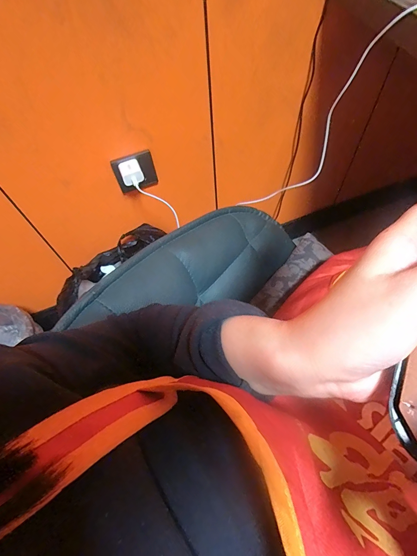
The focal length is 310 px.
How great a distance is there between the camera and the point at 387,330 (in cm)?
13.0

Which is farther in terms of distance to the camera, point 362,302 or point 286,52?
point 286,52

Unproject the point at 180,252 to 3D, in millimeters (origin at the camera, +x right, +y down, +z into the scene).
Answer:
(-36, -33, 398)

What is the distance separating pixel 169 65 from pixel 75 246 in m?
0.521

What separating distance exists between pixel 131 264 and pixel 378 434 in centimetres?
28.9

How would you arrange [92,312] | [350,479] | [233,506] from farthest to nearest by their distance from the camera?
[92,312]
[350,479]
[233,506]

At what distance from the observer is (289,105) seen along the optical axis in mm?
651

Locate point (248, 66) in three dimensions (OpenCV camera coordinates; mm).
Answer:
(72, -378, 550)

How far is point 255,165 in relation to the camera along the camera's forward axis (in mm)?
751

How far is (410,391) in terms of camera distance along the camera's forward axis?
13.6 centimetres

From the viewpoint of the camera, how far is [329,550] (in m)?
0.120

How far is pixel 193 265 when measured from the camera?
409 mm

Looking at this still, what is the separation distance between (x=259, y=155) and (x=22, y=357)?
0.684 meters

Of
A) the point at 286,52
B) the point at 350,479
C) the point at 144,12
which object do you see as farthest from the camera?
the point at 286,52

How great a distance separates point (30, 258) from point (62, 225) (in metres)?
0.185

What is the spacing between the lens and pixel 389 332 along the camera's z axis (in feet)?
0.428

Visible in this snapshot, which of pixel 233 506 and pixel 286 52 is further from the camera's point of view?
pixel 286 52

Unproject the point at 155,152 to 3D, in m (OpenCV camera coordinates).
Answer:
(-0.111, -0.264, 0.646)

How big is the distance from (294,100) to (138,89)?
32.7cm

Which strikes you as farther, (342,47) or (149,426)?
(342,47)

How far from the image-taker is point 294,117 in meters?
0.676

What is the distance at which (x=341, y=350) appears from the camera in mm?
137

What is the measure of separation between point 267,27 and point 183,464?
2.064ft
